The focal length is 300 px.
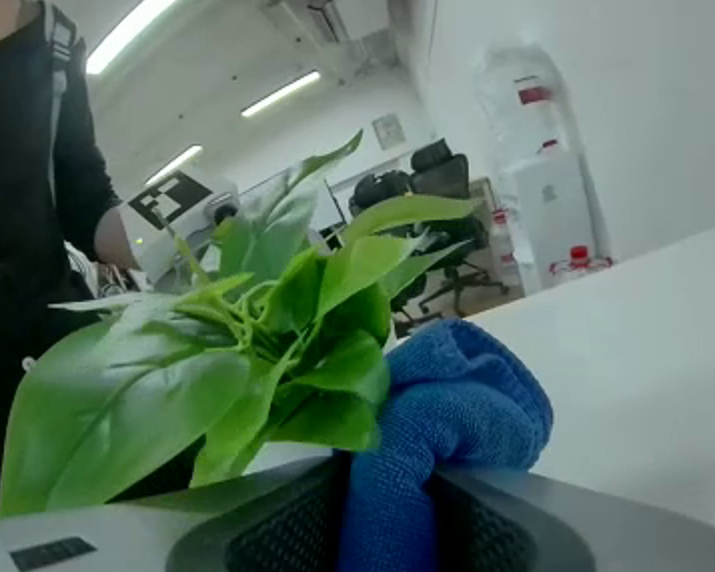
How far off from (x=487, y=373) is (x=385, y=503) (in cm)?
5.1

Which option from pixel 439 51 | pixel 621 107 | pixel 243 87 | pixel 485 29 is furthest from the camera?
pixel 243 87

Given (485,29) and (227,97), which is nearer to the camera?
(485,29)

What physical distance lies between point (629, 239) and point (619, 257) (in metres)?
0.12

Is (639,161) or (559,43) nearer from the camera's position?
(639,161)

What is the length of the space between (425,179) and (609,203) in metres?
1.46

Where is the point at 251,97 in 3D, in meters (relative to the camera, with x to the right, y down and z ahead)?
(-1.612, -2.786, 4.096)

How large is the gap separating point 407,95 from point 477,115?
302.2 centimetres

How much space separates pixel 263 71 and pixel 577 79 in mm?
4517

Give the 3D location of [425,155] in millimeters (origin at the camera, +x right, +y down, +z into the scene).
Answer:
(502, -1011, 2204)

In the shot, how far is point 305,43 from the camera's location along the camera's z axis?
3.63m

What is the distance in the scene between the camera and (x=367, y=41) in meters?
3.66

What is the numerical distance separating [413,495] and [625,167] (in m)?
1.11

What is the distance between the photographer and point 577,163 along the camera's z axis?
0.97m

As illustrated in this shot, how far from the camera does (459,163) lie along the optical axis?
6.628 feet

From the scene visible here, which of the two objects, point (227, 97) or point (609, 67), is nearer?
point (609, 67)

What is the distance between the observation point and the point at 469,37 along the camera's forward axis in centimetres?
149.1

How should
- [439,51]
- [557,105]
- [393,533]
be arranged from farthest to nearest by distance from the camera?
[439,51] > [557,105] > [393,533]

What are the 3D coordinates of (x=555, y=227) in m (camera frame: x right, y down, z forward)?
(0.786, -0.248, 1.061)

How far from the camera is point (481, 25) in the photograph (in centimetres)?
126.1

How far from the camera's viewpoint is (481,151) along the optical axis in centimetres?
240.1

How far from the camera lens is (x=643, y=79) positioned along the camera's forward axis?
1.576 feet

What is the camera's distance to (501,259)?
2.02 meters
